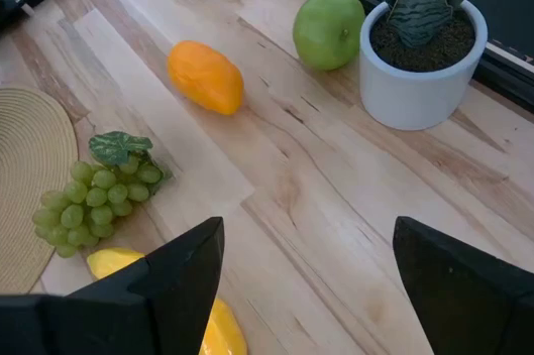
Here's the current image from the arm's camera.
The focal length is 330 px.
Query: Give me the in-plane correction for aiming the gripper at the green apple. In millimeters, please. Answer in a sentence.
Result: Go 34 millimetres right and 84 millimetres up.
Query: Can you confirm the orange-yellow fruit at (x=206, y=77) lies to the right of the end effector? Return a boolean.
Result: false
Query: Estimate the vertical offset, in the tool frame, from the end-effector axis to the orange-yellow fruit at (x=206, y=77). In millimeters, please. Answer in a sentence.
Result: I'd say 34 millimetres up.
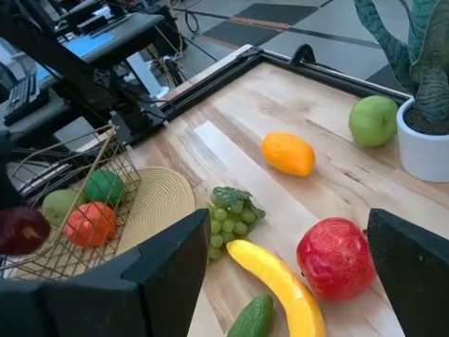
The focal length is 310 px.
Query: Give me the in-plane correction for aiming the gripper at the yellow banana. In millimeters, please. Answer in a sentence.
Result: Go 21 millimetres left and 166 millimetres down.
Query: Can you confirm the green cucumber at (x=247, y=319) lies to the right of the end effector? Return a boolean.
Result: false
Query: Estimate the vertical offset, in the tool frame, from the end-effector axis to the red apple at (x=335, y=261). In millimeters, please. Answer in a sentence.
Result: I'd say 122 millimetres down.
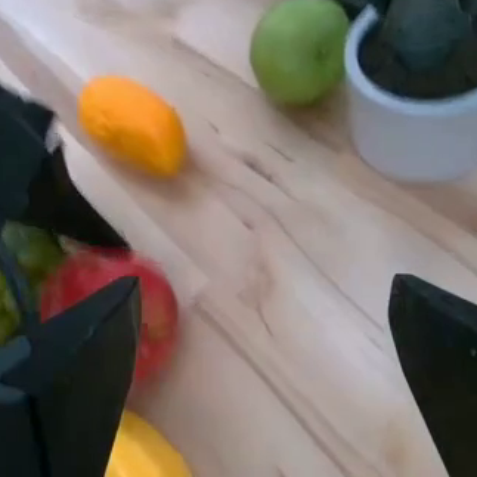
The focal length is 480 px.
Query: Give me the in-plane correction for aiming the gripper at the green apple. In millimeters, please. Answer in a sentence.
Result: Go 38 millimetres right and 55 millimetres up.
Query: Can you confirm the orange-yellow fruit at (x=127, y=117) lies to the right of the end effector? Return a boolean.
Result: false
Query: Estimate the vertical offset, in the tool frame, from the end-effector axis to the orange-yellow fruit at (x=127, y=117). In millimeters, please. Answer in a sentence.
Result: I'd say 1 millimetre up.
